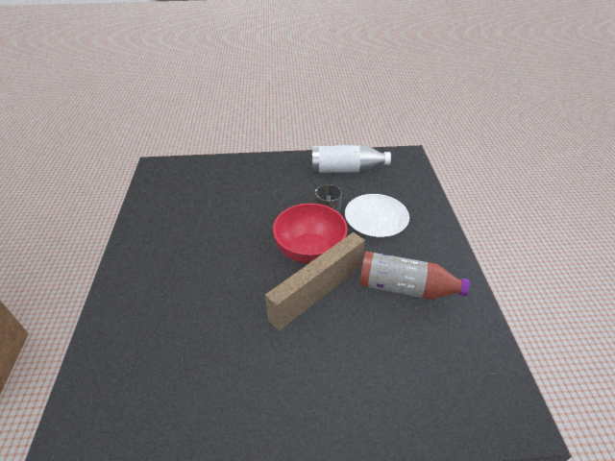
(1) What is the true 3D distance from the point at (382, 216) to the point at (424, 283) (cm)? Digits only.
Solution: 23.6
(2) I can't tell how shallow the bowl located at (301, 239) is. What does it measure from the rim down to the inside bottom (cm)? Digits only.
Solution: 5.5
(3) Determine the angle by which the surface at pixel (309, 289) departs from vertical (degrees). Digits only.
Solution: 0
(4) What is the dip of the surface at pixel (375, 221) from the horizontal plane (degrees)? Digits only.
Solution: 0
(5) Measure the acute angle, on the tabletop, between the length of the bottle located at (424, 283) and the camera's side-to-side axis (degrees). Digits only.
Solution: 14
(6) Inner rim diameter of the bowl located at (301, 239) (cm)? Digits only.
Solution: 13.9
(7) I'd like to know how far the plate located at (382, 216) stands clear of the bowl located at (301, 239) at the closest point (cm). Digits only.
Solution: 3.8
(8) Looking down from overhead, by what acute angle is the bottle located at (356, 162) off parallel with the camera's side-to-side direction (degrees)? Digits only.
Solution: 1
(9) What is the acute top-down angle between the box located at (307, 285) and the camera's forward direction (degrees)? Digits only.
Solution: 47
